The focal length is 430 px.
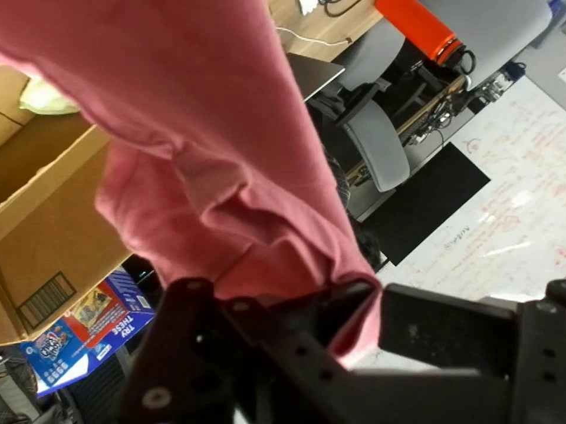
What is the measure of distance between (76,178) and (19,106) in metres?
0.13

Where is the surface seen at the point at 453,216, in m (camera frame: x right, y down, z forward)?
(1.203, 0.031, 3.058)

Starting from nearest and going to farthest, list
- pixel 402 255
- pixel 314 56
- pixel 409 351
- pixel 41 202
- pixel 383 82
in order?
pixel 409 351, pixel 41 202, pixel 314 56, pixel 383 82, pixel 402 255

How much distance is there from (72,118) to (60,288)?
0.790 feet

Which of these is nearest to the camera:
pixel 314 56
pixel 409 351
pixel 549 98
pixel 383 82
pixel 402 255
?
pixel 409 351

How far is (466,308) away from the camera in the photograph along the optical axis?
116 mm

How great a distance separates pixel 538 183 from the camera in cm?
304.4

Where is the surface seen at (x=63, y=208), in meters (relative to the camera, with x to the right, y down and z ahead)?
(-0.301, -0.004, 0.592)

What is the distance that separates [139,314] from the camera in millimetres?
1055

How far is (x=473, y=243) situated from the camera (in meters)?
3.02

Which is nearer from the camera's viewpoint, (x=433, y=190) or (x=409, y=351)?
(x=409, y=351)

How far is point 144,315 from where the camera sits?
1.05 m

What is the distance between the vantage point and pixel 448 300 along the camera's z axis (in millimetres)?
122

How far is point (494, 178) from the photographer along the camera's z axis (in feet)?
10.10

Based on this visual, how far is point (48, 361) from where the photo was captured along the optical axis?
919mm

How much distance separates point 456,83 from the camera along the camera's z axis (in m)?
2.58

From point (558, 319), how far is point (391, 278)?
119.55 inches

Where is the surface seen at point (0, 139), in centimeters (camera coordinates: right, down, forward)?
(-40.5, -10.5, 62.0)

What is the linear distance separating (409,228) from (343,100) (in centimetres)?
123.8

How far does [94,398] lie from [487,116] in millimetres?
3089

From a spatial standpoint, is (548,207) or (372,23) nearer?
(372,23)

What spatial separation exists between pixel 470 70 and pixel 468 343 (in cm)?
112.1

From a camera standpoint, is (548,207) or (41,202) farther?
(548,207)
